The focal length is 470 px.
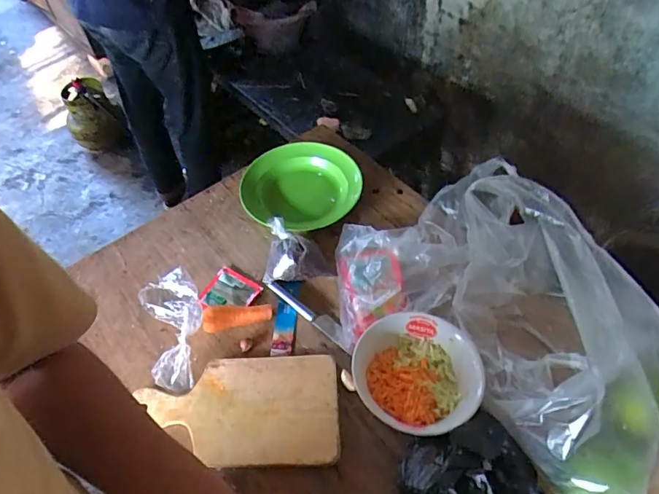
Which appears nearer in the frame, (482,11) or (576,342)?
(576,342)

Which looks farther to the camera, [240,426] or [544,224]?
[240,426]

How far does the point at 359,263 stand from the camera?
71.9cm

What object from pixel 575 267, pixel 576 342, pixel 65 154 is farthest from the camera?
pixel 65 154

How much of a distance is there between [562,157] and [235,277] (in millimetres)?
1198

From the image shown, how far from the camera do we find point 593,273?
532 mm

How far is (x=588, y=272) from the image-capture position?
0.53 m

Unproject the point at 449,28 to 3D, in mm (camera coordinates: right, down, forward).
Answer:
(373, -688, 1522)

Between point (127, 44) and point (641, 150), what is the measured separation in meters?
1.40

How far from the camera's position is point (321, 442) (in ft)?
1.91

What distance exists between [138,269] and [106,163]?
148.1cm

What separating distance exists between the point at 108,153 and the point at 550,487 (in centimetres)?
201.6

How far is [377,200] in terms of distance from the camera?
0.83 m

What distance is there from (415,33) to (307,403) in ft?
4.46

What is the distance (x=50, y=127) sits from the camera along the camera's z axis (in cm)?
220.6

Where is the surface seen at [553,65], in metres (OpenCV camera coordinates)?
(0.617, -0.503, 1.367)

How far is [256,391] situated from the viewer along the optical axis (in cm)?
62.7

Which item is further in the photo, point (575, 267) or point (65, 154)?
point (65, 154)

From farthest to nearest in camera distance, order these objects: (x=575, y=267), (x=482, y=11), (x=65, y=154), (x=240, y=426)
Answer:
(x=65, y=154), (x=482, y=11), (x=240, y=426), (x=575, y=267)

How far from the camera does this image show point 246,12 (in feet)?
4.78

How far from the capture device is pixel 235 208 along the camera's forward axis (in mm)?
851

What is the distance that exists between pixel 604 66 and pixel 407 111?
499 millimetres

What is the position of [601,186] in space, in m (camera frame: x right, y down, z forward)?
(0.778, -0.175, 1.430)
